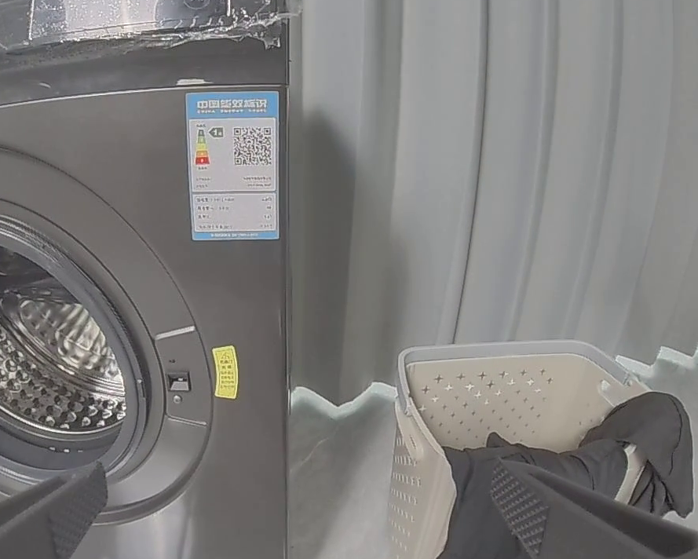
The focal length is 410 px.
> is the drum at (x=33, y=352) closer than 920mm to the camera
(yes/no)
yes
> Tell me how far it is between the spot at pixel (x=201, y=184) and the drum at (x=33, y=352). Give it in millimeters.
Somewhere around 538mm.
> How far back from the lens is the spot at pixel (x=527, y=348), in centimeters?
It's roughly 70.0cm from the lens.
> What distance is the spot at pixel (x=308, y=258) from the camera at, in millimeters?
Its depth is about 926mm.
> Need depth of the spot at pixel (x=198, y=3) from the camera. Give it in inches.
It's roughly 9.1in from the lens.
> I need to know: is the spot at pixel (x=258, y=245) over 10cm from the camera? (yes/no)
yes
